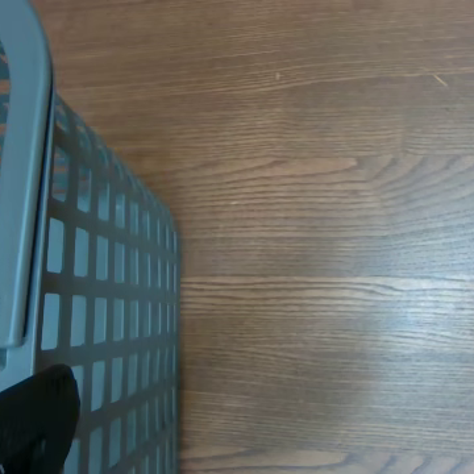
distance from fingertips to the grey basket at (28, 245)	12.1 centimeters
